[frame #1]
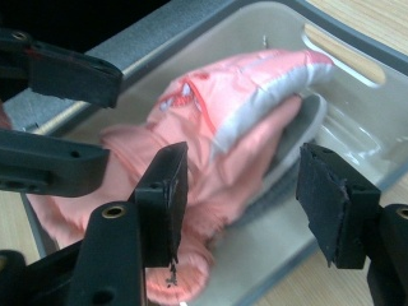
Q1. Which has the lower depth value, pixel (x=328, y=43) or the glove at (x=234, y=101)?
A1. glove at (x=234, y=101)

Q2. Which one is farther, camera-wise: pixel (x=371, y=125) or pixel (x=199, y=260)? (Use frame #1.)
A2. pixel (x=371, y=125)

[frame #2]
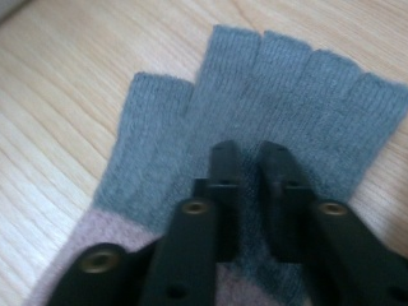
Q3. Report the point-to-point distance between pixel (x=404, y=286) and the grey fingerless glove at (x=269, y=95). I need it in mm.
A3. 74

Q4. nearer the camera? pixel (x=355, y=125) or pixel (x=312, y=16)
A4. pixel (x=355, y=125)

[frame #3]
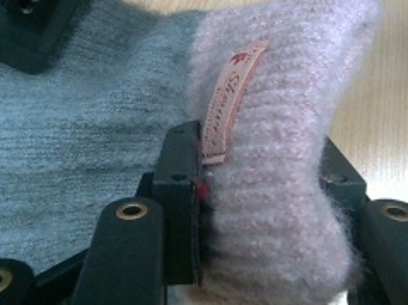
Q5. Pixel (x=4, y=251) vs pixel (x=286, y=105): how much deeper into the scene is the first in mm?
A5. 70

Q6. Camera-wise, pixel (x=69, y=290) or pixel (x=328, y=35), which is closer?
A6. pixel (x=69, y=290)

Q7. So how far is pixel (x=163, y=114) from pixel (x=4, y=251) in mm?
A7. 88

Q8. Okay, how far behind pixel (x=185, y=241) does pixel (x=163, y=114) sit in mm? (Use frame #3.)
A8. 81

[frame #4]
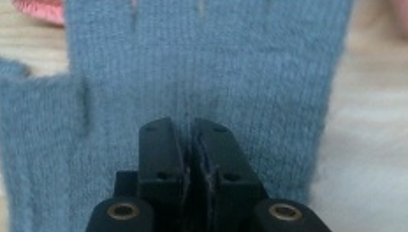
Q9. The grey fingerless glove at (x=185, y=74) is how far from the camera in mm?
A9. 101

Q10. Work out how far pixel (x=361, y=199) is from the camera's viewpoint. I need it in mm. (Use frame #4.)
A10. 155

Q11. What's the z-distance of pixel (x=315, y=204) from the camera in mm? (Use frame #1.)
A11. 83

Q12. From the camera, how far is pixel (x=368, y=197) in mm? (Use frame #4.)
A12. 155

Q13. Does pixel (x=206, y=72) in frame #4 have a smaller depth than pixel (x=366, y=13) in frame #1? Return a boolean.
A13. True

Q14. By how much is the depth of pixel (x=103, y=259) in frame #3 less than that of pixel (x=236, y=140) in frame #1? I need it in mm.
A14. 101

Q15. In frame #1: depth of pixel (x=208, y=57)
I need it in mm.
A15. 267

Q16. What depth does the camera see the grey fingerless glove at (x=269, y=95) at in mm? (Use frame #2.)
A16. 104

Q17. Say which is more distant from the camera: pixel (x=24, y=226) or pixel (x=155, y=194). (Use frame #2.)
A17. pixel (x=24, y=226)

